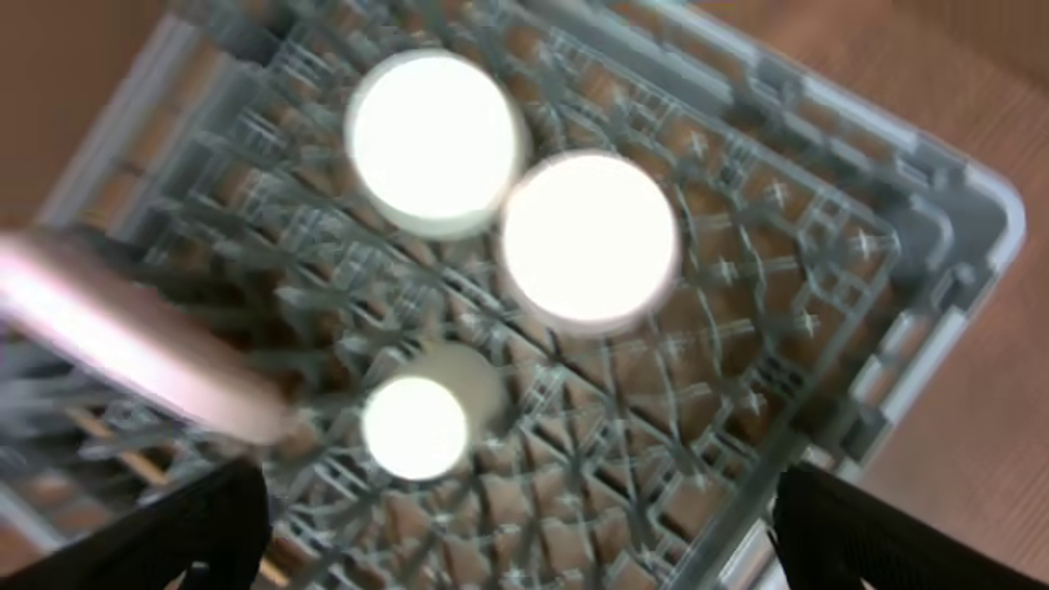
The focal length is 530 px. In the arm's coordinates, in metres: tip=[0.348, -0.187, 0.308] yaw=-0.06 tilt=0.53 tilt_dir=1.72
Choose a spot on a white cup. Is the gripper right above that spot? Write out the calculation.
White cup: pixel (592, 243)
Spot straight below the gripper: (570, 377)
Error right in the picture ≈ 0.015 m
Error up in the picture ≈ 0.081 m
Picture right, in the arm's axes = (cos(yaw), sin(yaw)) = (cos(-0.06), sin(-0.06)) = (0.998, -0.060)
Picture up, in the arm's axes = (-sin(yaw), cos(yaw)) = (0.060, 0.998)
Move = error right × picture right + error up × picture up = 0.015 × (0.998, -0.060) + 0.081 × (0.060, 0.998) = (0.020, 0.080) m
Target = tip + move = (0.348, -0.187) + (0.020, 0.080) = (0.368, -0.107) m
Length of the move = √(0.020² + 0.080²) = 0.082 m
Lined up (within 0.02 m)? 0.082 ≥ 0.02, so no
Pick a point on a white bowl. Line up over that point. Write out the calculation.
White bowl: pixel (435, 140)
Spot straight below the gripper: (570, 377)
Error right in the picture ≈ -0.077 m
Error up in the picture ≈ 0.144 m
Picture right, in the arm's axes = (cos(yaw), sin(yaw)) = (cos(-0.06), sin(-0.06)) = (0.998, -0.060)
Picture up, in the arm's axes = (-sin(yaw), cos(yaw)) = (0.060, 0.998)
Move = error right × picture right + error up × picture up = -0.077 × (0.998, -0.060) + 0.144 × (0.060, 0.998) = (-0.068, 0.148) m
Target = tip + move = (0.348, -0.187) + (-0.068, 0.148) = (0.280, -0.039) m
Length of the move = √((-0.068)² + 0.148²) = 0.163 m
Already lined up (within 0.02 m)? 0.163 ≥ 0.02, so no
